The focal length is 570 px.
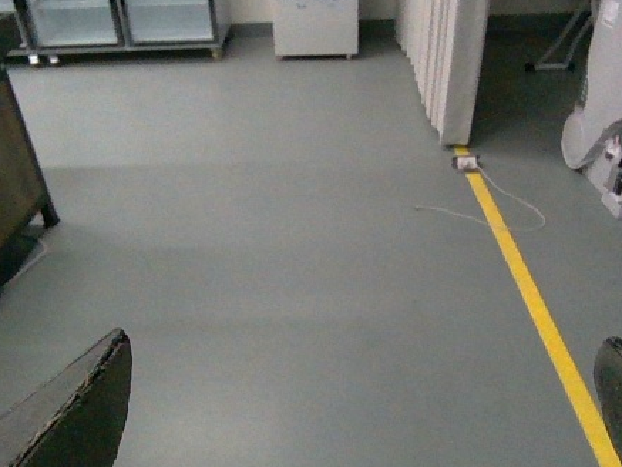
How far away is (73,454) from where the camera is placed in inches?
3.15

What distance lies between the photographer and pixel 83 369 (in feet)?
0.281

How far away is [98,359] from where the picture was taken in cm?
8.8

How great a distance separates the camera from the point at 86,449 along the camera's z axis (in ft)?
0.273

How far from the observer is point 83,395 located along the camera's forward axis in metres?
0.082

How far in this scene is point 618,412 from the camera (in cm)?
9.3
